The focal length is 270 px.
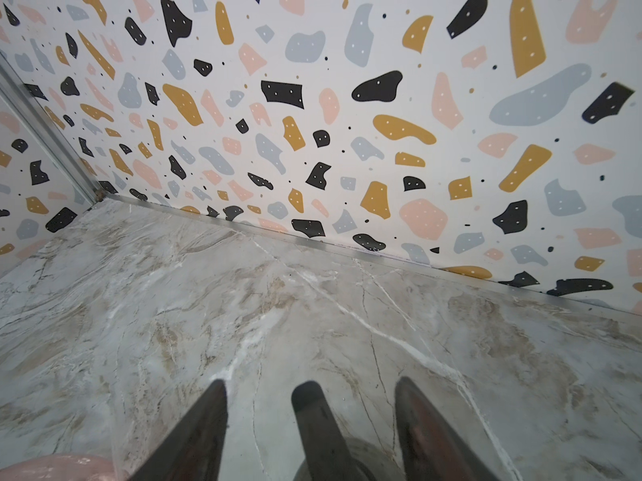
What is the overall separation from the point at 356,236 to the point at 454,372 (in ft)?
0.662

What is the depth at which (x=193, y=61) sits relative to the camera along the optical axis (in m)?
0.321

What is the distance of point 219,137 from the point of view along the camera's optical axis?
0.384 m

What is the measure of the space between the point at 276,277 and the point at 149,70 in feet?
1.016

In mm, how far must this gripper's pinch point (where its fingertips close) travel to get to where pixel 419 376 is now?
225

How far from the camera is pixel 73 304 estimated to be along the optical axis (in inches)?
15.10

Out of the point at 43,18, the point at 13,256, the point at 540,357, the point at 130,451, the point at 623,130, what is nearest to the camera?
the point at 623,130

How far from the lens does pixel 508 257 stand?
1.112 ft

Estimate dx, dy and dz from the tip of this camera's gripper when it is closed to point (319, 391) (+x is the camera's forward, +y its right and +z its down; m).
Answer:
(0.182, 0.001, 0.094)

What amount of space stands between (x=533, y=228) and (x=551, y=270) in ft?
0.210

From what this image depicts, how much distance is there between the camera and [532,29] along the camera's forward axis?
0.206 meters

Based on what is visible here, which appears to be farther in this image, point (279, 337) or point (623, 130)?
point (279, 337)

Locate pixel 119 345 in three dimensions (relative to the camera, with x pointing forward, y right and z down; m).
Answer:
(0.332, -0.255, 0.124)

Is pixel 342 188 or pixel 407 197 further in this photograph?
pixel 342 188

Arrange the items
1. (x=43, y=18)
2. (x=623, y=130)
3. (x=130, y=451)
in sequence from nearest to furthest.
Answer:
(x=623, y=130) → (x=130, y=451) → (x=43, y=18)

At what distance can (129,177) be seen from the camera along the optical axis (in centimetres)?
53.2

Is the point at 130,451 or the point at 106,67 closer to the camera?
the point at 130,451

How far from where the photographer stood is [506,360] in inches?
11.12

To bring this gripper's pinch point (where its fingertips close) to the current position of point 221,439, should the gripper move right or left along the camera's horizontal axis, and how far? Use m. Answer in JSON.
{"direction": "left", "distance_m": 0.030}

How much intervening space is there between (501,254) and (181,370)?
40.3cm

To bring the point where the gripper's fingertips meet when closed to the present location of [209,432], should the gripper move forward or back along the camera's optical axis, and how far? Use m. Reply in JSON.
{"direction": "back", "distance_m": 0.019}

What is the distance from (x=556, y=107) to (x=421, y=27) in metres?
0.128

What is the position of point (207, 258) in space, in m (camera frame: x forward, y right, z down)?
(0.419, -0.180, 0.026)

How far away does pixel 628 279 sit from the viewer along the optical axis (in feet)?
0.992

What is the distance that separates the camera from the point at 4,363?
329 mm

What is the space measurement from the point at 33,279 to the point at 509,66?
26.85 inches

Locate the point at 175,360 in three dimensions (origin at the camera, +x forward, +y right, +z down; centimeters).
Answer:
(31.3, -17.2, 13.2)
